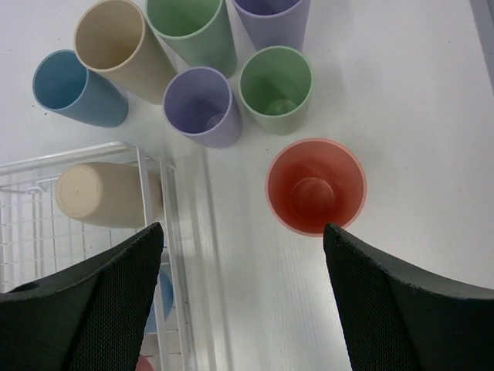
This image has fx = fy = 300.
Prompt: The pale green tumbler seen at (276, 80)'s position minus the fingertip position, in camera axes x right, y down, z forward, units of mm: what is it?
Response: (40, -150, 222)

